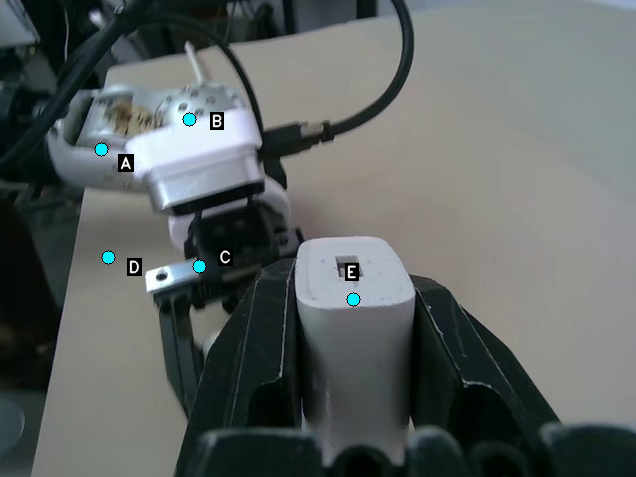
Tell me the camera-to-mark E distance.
Around 2.7 inches
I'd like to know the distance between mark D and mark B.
Around 5.1 inches
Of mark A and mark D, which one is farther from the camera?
Mark D
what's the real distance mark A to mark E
Around 8.4 inches
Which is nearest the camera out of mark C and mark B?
Mark C
